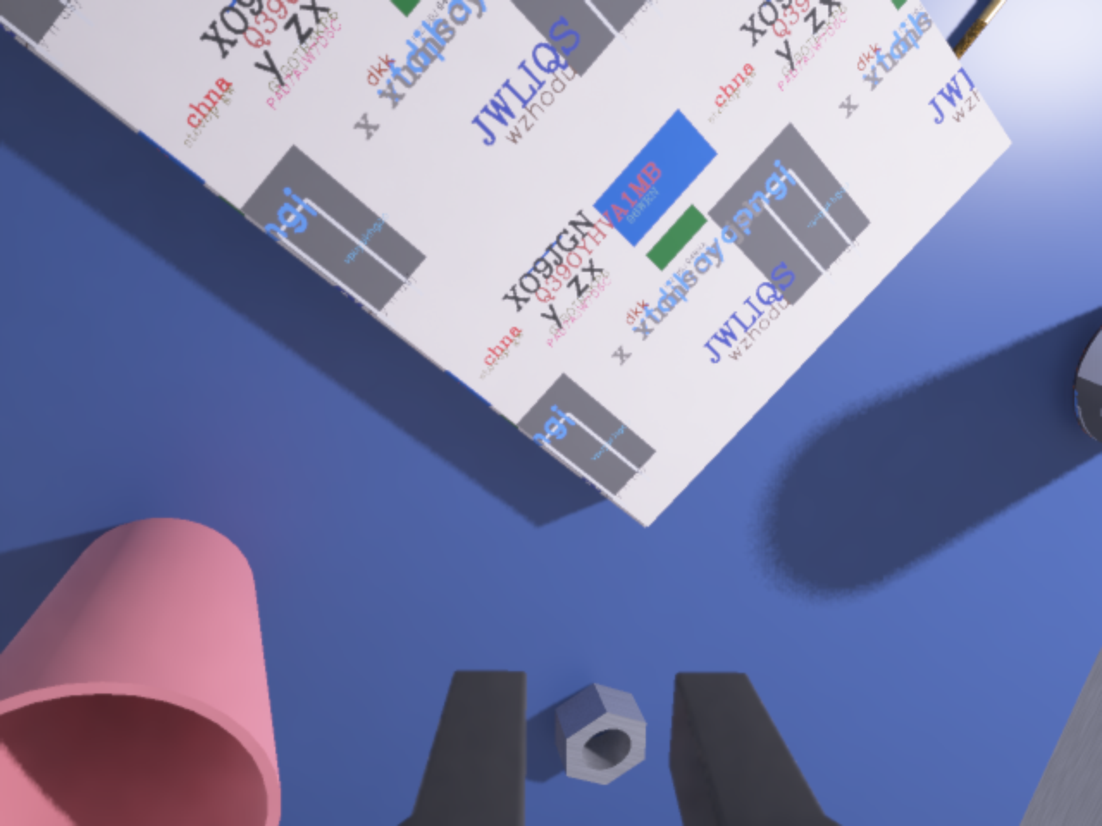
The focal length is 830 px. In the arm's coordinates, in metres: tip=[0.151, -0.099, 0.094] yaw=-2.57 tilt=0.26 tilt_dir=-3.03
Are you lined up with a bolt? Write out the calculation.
Bolt: at (977, 28)
Spot straight below the gripper: (449, 372)
Offset right in the image ≈ 0.172 m
Offset up in the image ≈ 0.096 m
Image right, in the arm's axes = (cos(yaw), sin(yaw)) = (cos(-2.57), sin(-2.57)) = (-0.841, -0.541)
Image up, in the arm's axes = (-sin(yaw), cos(yaw)) = (0.541, -0.841)
Move = offset right × image right + offset up × image up = 0.172 × (-0.841, -0.541) + 0.096 × (0.541, -0.841) = (-0.093, -0.174) m
New position = tip + move = (0.151, -0.099) + (-0.093, -0.174) = (0.058, -0.273) m
Length of the move = √((-0.093)² + (-0.174)²) = 0.197 m
Lined up (within 0.02 m)? 0.197 ≥ 0.02, so no
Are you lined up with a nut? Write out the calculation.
Nut: at (606, 745)
Spot straight below the gripper: (449, 372)
Offset right in the image ≈ 0.062 m
Offset up in the image ≈ -0.170 m
Image right, in the arm's axes = (cos(yaw), sin(yaw)) = (cos(-2.57), sin(-2.57)) = (-0.841, -0.541)
Image up, in the arm's axes = (-sin(yaw), cos(yaw)) = (0.541, -0.841)
Move = offset right × image right + offset up × image up = 0.062 × (-0.841, -0.541) + (-0.170) × (0.541, -0.841) = (-0.144, 0.109) m
New position = tip + move = (0.151, -0.099) + (-0.144, 0.109) = (0.007, 0.010) m
Length of the move = √((-0.144)² + 0.109²) = 0.181 m
Lined up (within 0.02 m)? 0.181 ≥ 0.02, so no
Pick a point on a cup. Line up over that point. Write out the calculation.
Cup: at (152, 642)
Spot straight below the gripper: (449, 372)
Offset right in the image ≈ -0.078 m
Offset up in the image ≈ -0.044 m
Image right, in the arm's axes = (cos(yaw), sin(yaw)) = (cos(-2.57), sin(-2.57)) = (-0.841, -0.541)
Image up, in the arm's axes = (-sin(yaw), cos(yaw)) = (0.541, -0.841)
Move = offset right × image right + offset up × image up = -0.078 × (-0.841, -0.541) + (-0.044) × (0.541, -0.841) = (0.042, 0.079) m
New position = tip + move = (0.151, -0.099) + (0.042, 0.079) = (0.193, -0.020) m
Length of the move = √(0.042² + 0.079²) = 0.089 m
Lined up to begin with (within 0.02 m)? 0.089 ≥ 0.02, so no
